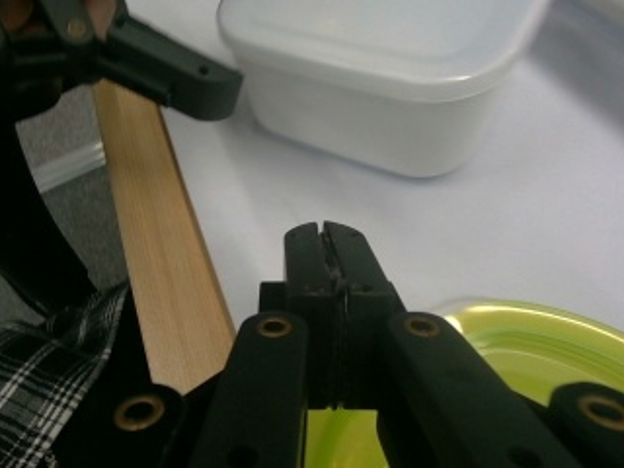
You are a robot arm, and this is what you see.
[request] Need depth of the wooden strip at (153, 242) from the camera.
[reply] 22.4 cm
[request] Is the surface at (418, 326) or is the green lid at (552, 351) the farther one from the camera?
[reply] the green lid at (552, 351)
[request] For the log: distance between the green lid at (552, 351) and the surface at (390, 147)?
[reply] 9.8 cm
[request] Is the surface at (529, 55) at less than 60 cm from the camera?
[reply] yes
